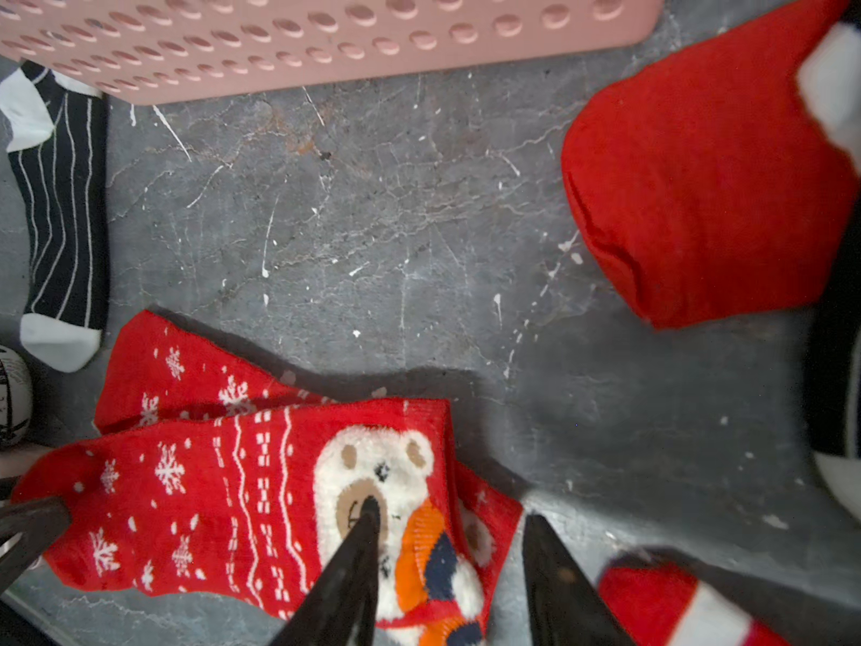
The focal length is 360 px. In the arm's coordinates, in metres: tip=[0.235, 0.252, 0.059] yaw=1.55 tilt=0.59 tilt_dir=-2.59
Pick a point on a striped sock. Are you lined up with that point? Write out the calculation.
Striped sock: pixel (53, 109)
Where the gripper would land: (501, 466)
Gap right in the image ≈ -0.287 m
Gap up in the image ≈ 0.180 m
Image right, in the arm's axes = (cos(yaw), sin(yaw)) = (cos(1.55), sin(1.55)) = (0.021, 1.000)
Image up, in the arm's axes = (-sin(yaw), cos(yaw)) = (-1.000, 0.021)
Move = gap right × image right + gap up × image up = -0.287 × (0.021, 1.000) + 0.180 × (-1.000, 0.021) = (-0.186, -0.283) m
Target = tip + move = (0.235, 0.252) + (-0.186, -0.283) = (0.049, -0.031) m
Length of the move = √((-0.186)² + (-0.283)²) = 0.339 m
Lined up (within 0.02 m)? 0.339 ≥ 0.02, so no
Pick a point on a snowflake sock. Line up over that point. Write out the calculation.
Snowflake sock: pixel (667, 606)
Where the gripper would land: (501, 466)
Gap right in the image ≈ 0.056 m
Gap up in the image ≈ -0.033 m
Image right, in the arm's axes = (cos(yaw), sin(yaw)) = (cos(1.55), sin(1.55)) = (0.021, 1.000)
Image up, in the arm's axes = (-sin(yaw), cos(yaw)) = (-1.000, 0.021)
Move = gap right × image right + gap up × image up = 0.056 × (0.021, 1.000) + (-0.033) × (-1.000, 0.021) = (0.034, 0.055) m
Target = tip + move = (0.235, 0.252) + (0.034, 0.055) = (0.269, 0.307) m
Length of the move = √(0.034² + 0.055²) = 0.065 m
Lined up already (within 0.02 m)? 0.065 ≥ 0.02, so no
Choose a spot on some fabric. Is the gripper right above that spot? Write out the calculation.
Fabric: pixel (713, 187)
Where the gripper would land: (501, 466)
Gap right in the image ≈ 0.070 m
Gap up in the image ≈ 0.091 m
Image right, in the arm's axes = (cos(yaw), sin(yaw)) = (cos(1.55), sin(1.55)) = (0.021, 1.000)
Image up, in the arm's axes = (-sin(yaw), cos(yaw)) = (-1.000, 0.021)
Move = gap right × image right + gap up × image up = 0.070 × (0.021, 1.000) + 0.091 × (-1.000, 0.021) = (-0.090, 0.072) m
Target = tip + move = (0.235, 0.252) + (-0.090, 0.072) = (0.145, 0.324) m
Length of the move = √((-0.090)² + 0.072²) = 0.115 m
Lined up (within 0.02 m)? 0.115 ≥ 0.02, so no
